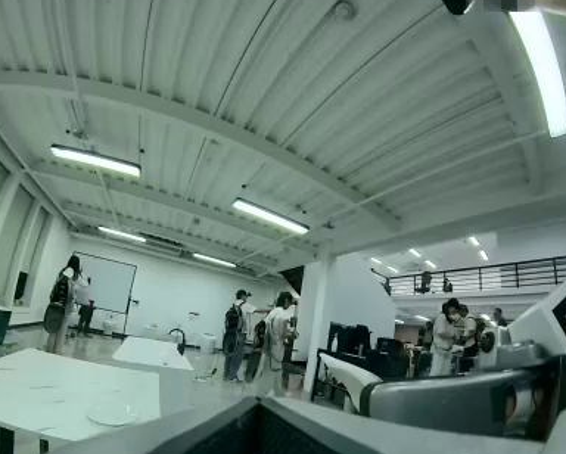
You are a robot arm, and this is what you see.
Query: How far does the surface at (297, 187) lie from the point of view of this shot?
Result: Roughly 305.1 centimeters.
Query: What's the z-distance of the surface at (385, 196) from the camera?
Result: Roughly 293.2 centimeters.
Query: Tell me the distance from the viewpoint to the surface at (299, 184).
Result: Roughly 300.1 centimeters.
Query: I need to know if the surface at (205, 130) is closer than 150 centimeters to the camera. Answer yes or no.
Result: No.
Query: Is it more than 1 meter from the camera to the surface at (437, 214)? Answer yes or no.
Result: Yes.
